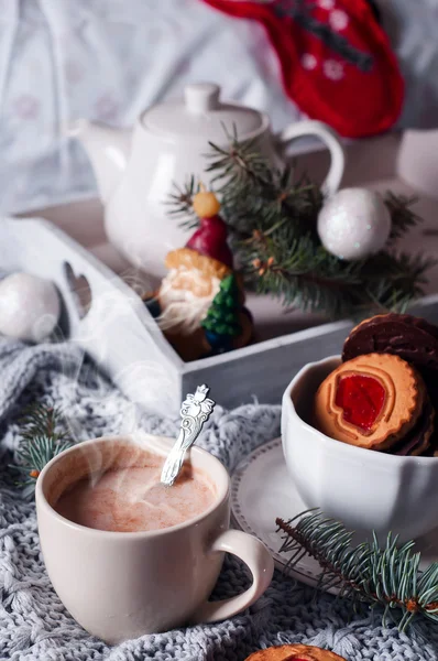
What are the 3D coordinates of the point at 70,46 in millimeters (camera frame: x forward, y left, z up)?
(1458, 264, 505)

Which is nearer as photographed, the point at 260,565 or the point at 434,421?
the point at 260,565

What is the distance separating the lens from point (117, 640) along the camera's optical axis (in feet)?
1.78

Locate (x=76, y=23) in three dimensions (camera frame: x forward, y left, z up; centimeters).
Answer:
(146, 25, 55)

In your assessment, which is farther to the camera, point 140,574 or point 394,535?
point 394,535

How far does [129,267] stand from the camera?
39.9 inches

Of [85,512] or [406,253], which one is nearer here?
[85,512]

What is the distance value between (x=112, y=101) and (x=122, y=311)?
0.80 metres

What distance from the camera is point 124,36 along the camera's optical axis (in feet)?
4.85

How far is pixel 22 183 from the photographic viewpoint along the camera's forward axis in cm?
152

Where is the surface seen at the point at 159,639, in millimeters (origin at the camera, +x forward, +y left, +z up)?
(524, 38, -198)

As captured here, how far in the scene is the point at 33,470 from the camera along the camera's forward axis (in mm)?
678

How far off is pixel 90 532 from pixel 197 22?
4.00 feet

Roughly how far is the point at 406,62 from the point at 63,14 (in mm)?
671

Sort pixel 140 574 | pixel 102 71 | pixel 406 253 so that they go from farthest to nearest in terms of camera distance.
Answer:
pixel 102 71 → pixel 406 253 → pixel 140 574

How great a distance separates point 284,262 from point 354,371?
243 millimetres

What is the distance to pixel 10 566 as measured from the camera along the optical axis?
1.97 ft

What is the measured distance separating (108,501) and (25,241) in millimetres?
537

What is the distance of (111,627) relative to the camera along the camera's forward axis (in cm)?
53

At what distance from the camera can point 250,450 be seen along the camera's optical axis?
29.0 inches

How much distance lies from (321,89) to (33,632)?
3.95 ft

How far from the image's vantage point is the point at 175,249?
91cm

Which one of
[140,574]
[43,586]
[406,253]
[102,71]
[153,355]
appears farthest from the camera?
[102,71]
